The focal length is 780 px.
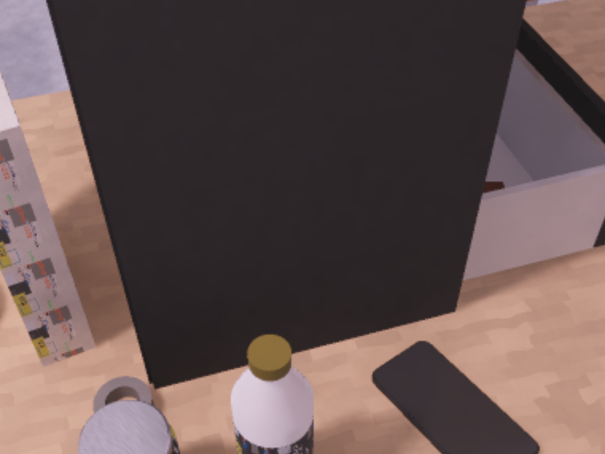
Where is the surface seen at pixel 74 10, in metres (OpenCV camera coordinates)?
(-0.132, -0.125, 0.446)

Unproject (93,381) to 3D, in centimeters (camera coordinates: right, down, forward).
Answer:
(-20.2, 14.9, 73.6)

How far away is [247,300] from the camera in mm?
680

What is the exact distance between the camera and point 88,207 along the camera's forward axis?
35.53 inches

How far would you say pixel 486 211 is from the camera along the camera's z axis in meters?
0.737

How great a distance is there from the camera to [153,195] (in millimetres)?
562

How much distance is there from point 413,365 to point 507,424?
0.097 metres

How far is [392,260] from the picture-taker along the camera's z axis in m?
0.704

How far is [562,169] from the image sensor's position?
0.841 m

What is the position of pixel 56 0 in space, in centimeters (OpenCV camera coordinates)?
(-14.0, -12.9, 43.9)

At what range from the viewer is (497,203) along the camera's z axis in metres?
0.734

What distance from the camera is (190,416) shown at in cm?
71.0

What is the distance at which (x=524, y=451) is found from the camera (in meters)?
0.680
